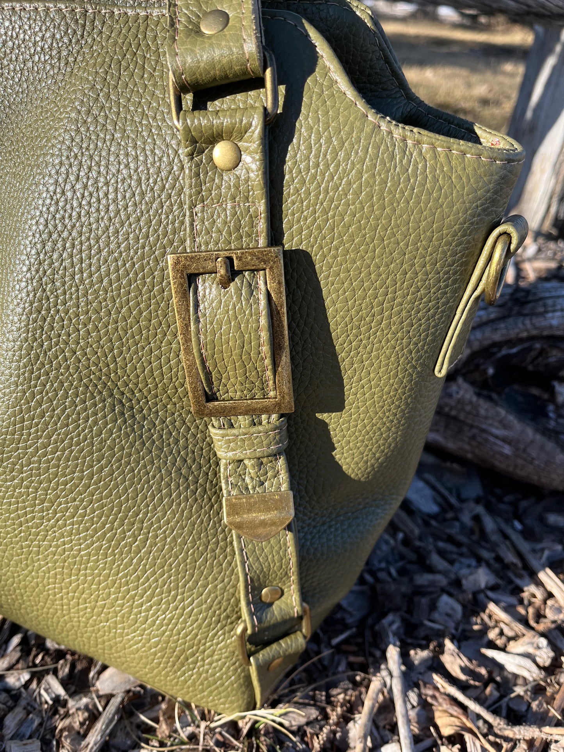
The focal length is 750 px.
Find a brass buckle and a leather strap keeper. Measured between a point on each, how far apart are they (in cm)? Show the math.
Brass buckle: pixel (276, 317), depth ≈ 27.6 cm
Leather strap keeper: pixel (250, 441), depth ≈ 29.1 cm
Gap in the image plane ≈ 4.8 cm
Depth gap = 29.1 − 27.6 = 1.5 cm
Straight-line distance = √(gap in the image plane² + depth gap²) = √(4.8² + 1.5²) = 5.0 cm
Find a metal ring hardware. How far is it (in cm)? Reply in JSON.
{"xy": [267, 91], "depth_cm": 25.7}
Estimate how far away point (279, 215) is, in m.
0.276
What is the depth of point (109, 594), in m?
0.307
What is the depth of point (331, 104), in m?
0.267
